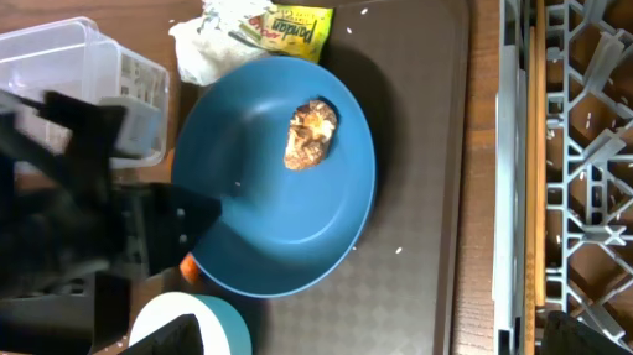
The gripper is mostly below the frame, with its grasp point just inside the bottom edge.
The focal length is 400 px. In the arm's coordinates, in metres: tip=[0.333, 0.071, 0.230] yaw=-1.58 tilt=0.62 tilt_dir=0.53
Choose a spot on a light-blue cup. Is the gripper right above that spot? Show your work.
Light-blue cup: at (223, 327)
Spot straight below the gripper: (481, 272)
Offset right in the image ≈ -0.215 m
Offset up in the image ≈ -0.051 m
Image right, in the arm's axes = (cos(yaw), sin(yaw)) = (cos(-1.58), sin(-1.58)) = (-0.009, -1.000)
Image up, in the arm's axes = (-sin(yaw), cos(yaw)) = (1.000, -0.009)
Move = offset right · image right + offset up · image up = -0.215 · (-0.009, -1.000) + (-0.051) · (1.000, -0.009) = (-0.049, 0.215) m
Goal = tip + move = (0.333, 0.071) + (-0.049, 0.215) = (0.284, 0.286) m
Length of the move = √((-0.049)² + 0.215²) = 0.221 m
Lined up (within 0.02 m)? 0.221 ≥ 0.02, so no
